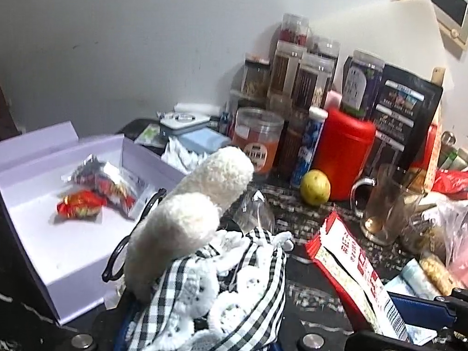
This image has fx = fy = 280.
For a robot that picked up the red candy wrapper @ (80, 205), which way would it carry it to reach the plush toy @ (184, 222), left or right in the frame?
A: right B: left
Answer: A
Is the plush toy @ (184, 222) too wide to grasp if the fingers open to 3 cm?
A: Yes B: No
Answer: B
Does moving the plush toy @ (184, 222) to where the red candy wrapper @ (80, 205) is mean moving it farther from the camera or closer to the camera?
A: closer B: farther
Answer: B
